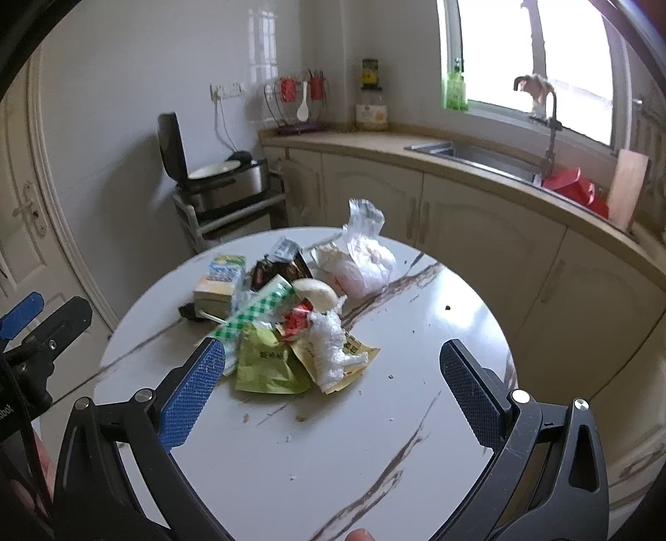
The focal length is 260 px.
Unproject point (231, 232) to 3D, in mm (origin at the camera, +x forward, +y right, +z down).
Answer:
(987, -404, -158)

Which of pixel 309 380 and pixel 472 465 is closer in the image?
pixel 472 465

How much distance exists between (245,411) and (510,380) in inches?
11.98

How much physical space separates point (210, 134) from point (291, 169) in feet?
1.517

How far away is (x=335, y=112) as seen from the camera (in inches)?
48.93

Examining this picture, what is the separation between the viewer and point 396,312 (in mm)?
336

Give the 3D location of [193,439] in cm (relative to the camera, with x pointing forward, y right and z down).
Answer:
(19.7, -14.4, 17.7)

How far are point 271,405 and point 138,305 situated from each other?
1.007ft

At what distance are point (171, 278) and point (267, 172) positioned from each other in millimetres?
759

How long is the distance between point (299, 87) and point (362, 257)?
117.5cm

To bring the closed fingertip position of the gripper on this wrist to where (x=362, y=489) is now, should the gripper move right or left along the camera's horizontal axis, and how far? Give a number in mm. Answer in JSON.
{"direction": "right", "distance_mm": 28}

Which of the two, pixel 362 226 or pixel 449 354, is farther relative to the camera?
pixel 362 226

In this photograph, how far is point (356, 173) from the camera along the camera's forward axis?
88.3cm

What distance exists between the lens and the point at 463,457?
173 mm

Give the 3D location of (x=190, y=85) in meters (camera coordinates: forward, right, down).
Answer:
(0.835, -0.655, -0.872)

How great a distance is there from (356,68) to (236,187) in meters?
0.968

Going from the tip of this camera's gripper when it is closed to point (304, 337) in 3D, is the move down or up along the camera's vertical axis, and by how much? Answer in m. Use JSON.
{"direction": "down", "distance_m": 0.035}

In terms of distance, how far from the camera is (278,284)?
33.1cm

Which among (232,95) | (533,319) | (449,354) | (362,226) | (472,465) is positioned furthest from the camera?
(232,95)

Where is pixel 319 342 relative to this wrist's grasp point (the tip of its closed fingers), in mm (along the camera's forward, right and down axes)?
(127, -12, 37)

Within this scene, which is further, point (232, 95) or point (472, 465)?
point (232, 95)

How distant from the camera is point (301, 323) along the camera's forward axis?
0.287 m

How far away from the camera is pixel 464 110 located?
37.15 inches

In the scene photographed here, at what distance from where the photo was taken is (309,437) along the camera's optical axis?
21.0 centimetres

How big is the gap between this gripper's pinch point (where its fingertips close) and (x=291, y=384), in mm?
152

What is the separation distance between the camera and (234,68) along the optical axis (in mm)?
929

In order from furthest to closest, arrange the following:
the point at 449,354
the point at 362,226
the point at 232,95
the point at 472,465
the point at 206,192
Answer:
1. the point at 232,95
2. the point at 206,192
3. the point at 362,226
4. the point at 472,465
5. the point at 449,354
